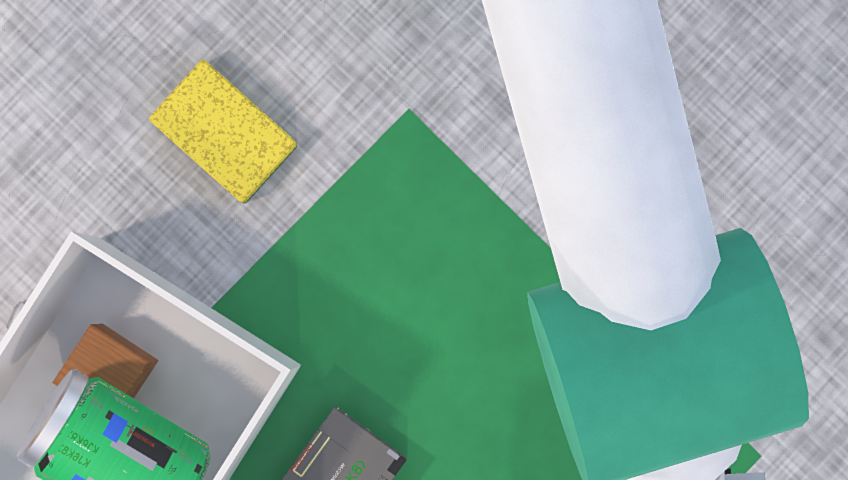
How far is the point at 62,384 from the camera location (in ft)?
4.447

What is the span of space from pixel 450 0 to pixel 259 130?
0.196 meters

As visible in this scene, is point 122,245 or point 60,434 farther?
point 122,245

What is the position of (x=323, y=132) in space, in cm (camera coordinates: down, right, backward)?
(-9.0, -8.5, -146.9)

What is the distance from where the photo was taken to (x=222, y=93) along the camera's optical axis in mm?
1443

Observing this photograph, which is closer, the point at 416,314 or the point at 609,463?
the point at 609,463

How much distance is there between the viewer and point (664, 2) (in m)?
1.474

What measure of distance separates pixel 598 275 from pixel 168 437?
0.577m

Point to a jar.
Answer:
(108, 437)

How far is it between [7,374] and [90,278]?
0.108 meters

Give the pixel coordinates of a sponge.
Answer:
(223, 131)

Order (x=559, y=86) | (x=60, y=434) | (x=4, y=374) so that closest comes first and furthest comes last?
(x=559, y=86) < (x=60, y=434) < (x=4, y=374)

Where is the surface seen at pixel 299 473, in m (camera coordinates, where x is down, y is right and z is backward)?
(0.191, -0.102, -1.431)

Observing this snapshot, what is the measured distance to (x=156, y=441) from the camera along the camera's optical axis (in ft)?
4.379

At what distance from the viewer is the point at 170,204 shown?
146.7 centimetres

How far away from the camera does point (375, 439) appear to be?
56.39 inches

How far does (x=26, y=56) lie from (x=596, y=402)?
0.781 metres

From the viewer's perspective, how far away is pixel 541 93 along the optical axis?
0.835 meters

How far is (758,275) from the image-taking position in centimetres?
86.7
